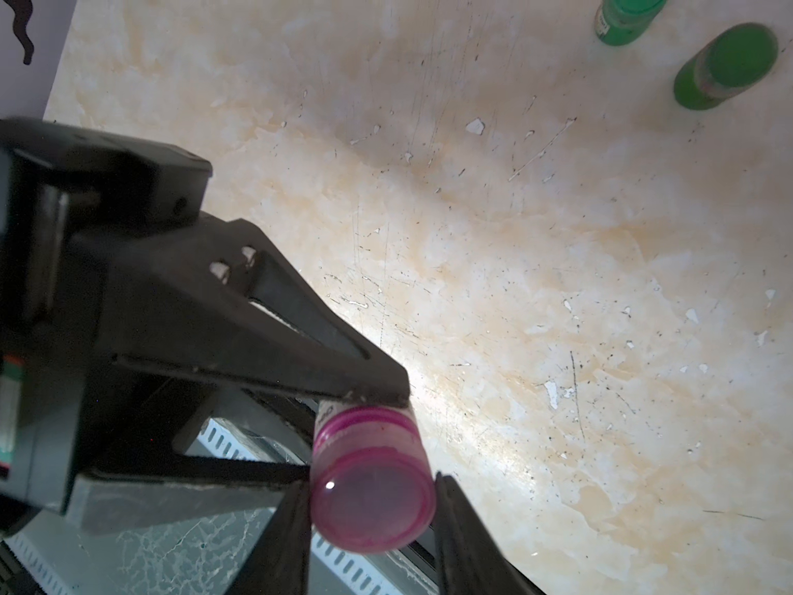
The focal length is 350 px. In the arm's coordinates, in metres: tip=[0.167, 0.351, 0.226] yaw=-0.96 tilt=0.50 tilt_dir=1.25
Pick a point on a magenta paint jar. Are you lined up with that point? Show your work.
Magenta paint jar: pixel (372, 478)
Spot straight below the gripper: (370, 498)
Error right in the image ≈ 0.002 m
Error up in the image ≈ 0.008 m
Image right, in the arm's axes = (cos(yaw), sin(yaw)) = (cos(-0.96), sin(-0.96)) = (0.574, -0.819)
Image up, in the arm's axes = (-sin(yaw), cos(yaw)) = (0.819, 0.574)
Move = error right × image right + error up × image up = 0.002 × (0.574, -0.819) + 0.008 × (0.819, 0.574) = (0.008, 0.003) m
New position = tip + move = (0.167, 0.351) + (0.008, 0.003) = (0.175, 0.354) m
Length of the move = √(0.008² + 0.003²) = 0.009 m
Lined up (within 0.02 m)? 0.009 < 0.02, so yes
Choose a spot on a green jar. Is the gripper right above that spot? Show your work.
Green jar: pixel (735, 61)
Spot straight below the gripper: (370, 498)
Error right in the image ≈ 0.161 m
Error up in the image ≈ 0.172 m
Image right, in the arm's axes = (cos(yaw), sin(yaw)) = (cos(-0.96), sin(-0.96)) = (0.574, -0.819)
Image up, in the arm's axes = (-sin(yaw), cos(yaw)) = (0.819, 0.574)
Move = error right × image right + error up × image up = 0.161 × (0.574, -0.819) + 0.172 × (0.819, 0.574) = (0.233, -0.033) m
New position = tip + move = (0.167, 0.351) + (0.233, -0.033) = (0.400, 0.318) m
Length of the move = √(0.233² + (-0.033)²) = 0.235 m
Lined up (within 0.02 m)? 0.235 ≥ 0.02, so no
